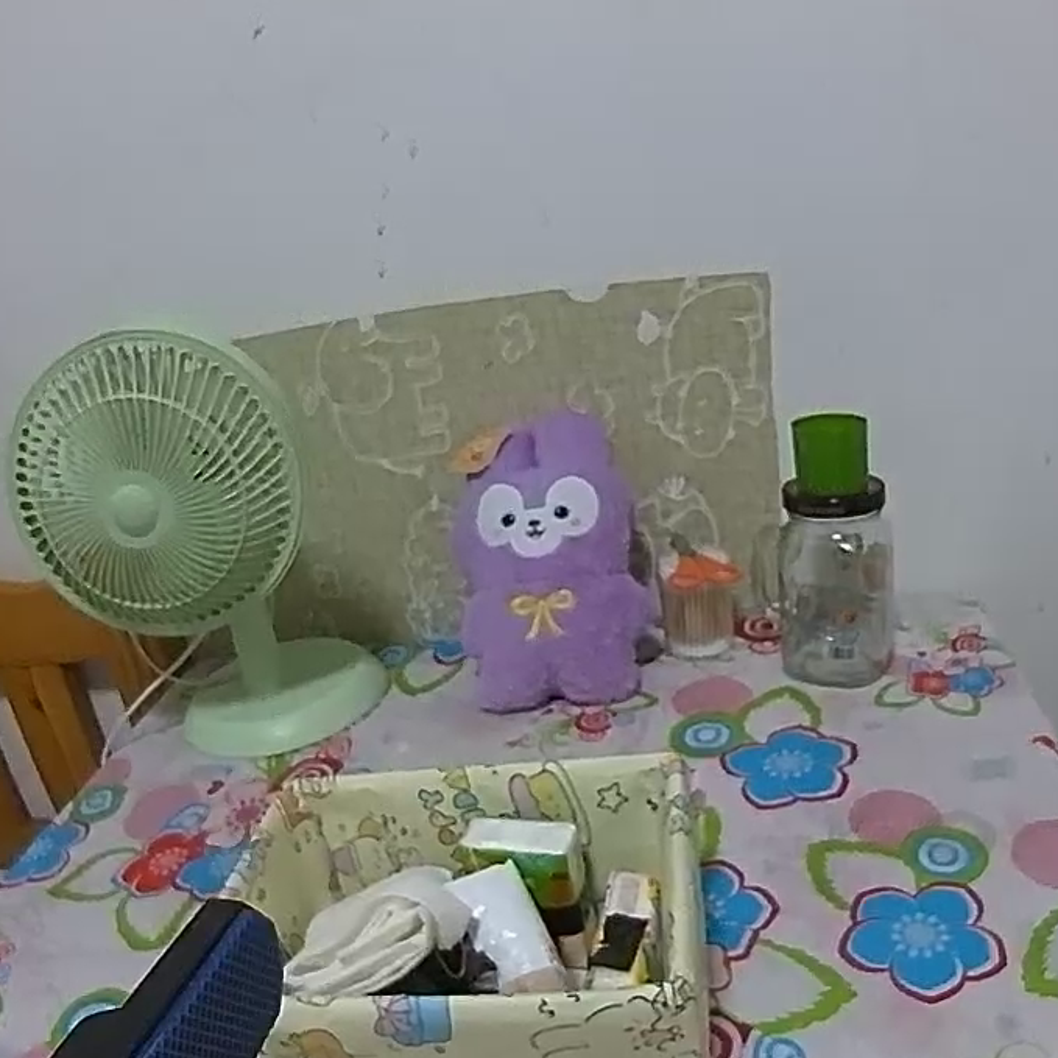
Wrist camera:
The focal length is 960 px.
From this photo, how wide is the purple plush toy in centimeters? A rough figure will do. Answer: The real-world width of the purple plush toy is close to 13 cm.
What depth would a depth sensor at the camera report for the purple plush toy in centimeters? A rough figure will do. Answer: The distance from the camera to the purple plush toy comes out to 68 cm.
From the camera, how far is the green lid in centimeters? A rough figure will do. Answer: In this image, the depth of the green lid is roughly 63 cm.
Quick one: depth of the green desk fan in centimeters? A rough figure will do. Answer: From where the picture was taken, the green desk fan is about 54 cm away.
